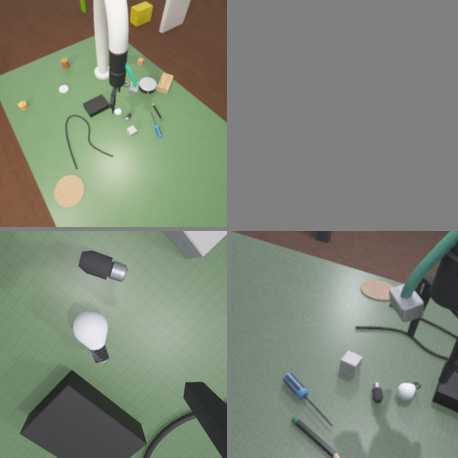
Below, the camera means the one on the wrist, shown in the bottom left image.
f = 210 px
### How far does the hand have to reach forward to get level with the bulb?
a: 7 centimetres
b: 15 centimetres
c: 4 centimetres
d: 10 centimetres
a

